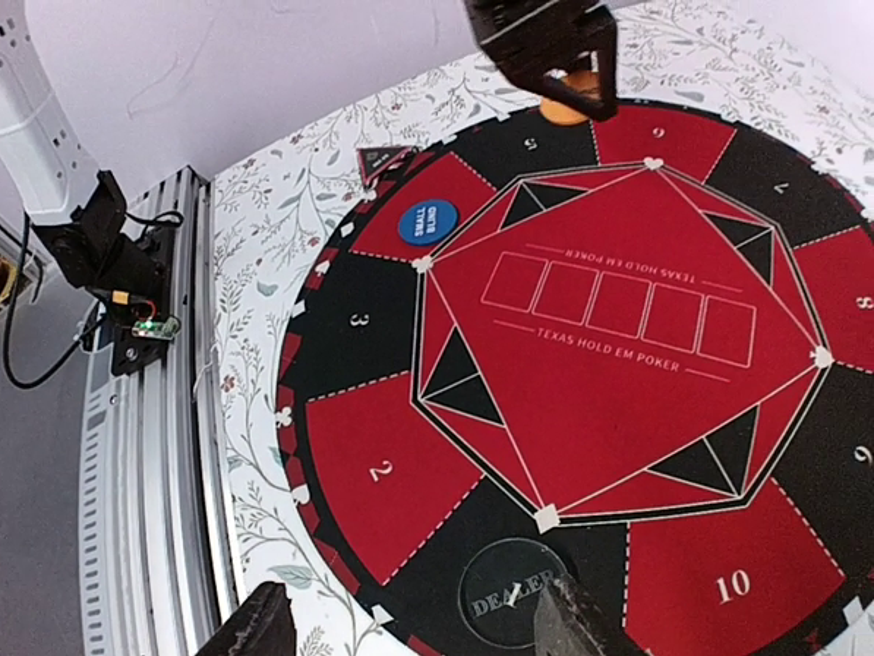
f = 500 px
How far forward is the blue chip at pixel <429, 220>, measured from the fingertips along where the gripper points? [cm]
33.5
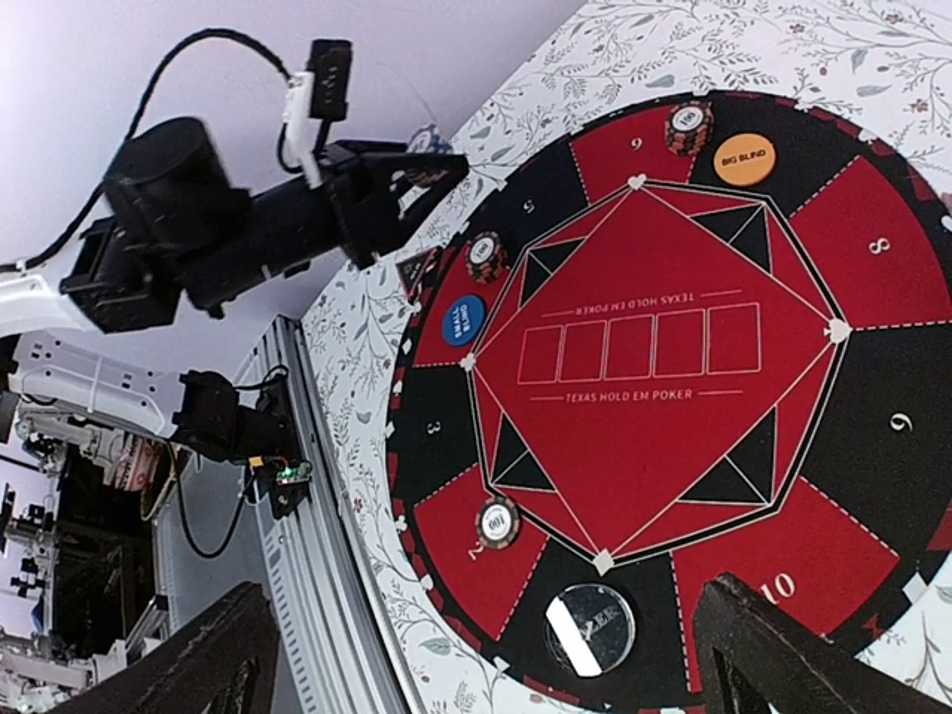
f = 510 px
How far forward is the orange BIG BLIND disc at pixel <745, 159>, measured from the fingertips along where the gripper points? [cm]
28.7
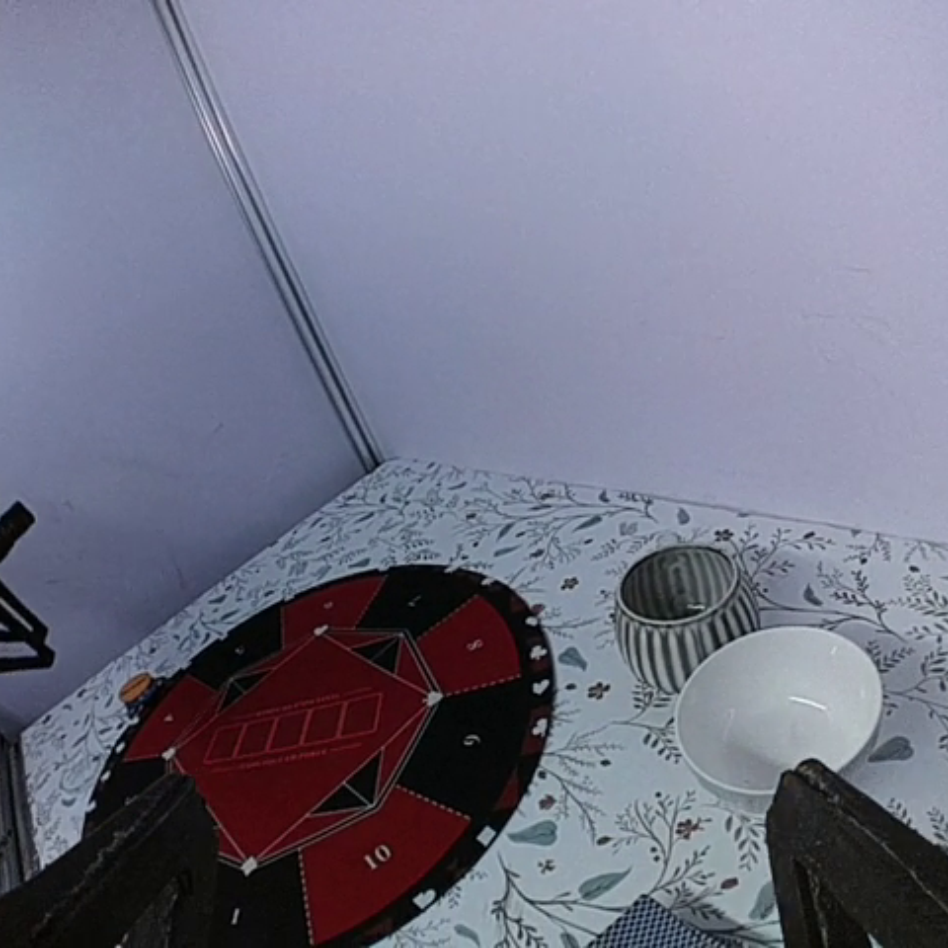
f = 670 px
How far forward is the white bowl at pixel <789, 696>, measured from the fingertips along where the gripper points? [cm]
20.5
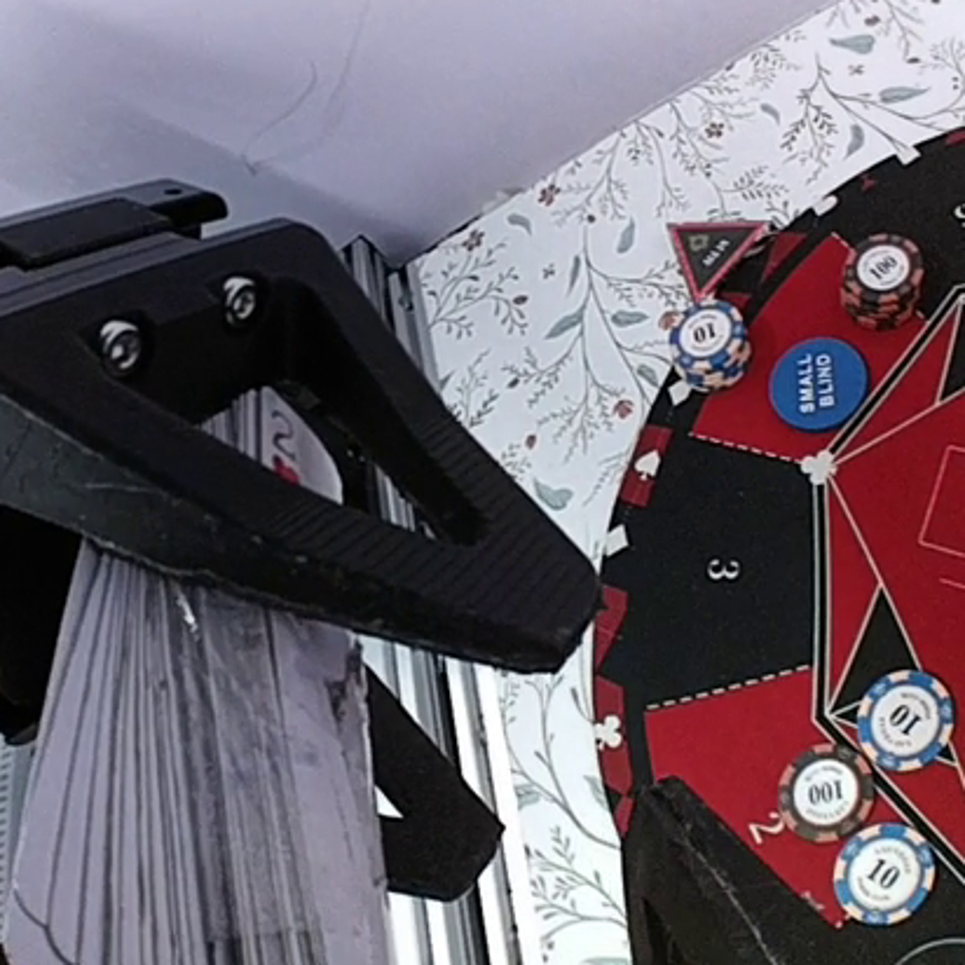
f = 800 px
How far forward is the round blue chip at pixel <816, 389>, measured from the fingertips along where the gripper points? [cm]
24.9
